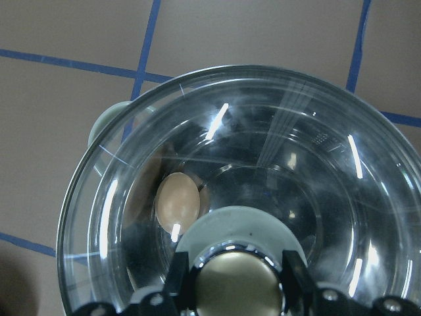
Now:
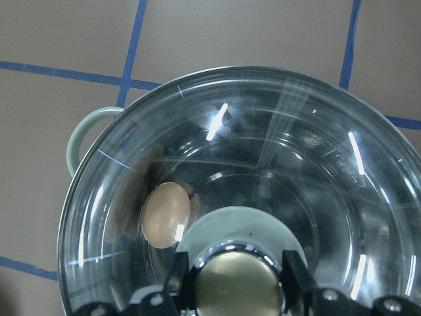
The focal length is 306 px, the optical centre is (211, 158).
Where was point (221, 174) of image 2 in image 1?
[230, 166]
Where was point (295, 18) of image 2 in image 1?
[306, 15]
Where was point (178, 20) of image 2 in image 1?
[192, 15]
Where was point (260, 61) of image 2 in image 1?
[270, 57]
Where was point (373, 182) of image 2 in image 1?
[374, 180]
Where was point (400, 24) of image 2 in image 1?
[409, 23]
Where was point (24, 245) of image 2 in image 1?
[42, 228]
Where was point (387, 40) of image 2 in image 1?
[396, 39]
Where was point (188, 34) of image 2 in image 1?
[201, 29]
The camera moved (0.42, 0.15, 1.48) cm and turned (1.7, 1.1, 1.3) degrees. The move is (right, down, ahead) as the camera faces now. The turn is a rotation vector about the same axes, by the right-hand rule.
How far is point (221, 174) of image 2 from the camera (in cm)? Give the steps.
Same point in image 1: (230, 166)
Lens distortion: small
Without the rotation = (230, 166) rotated by (-1.7, -1.1, -1.3) degrees = (224, 175)
Disparity in x = 224 - 221 = 3 px, too small to triangulate
Depth by eye ≈ 28.8 cm
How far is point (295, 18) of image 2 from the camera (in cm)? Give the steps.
Same point in image 1: (306, 15)
Lens distortion: small
Without the rotation = (306, 15) rotated by (-1.7, -1.1, -1.3) degrees = (295, 25)
Disparity in y = 25 - 18 = 7 px, too small to triangulate
Depth by eye ≈ 34.1 cm
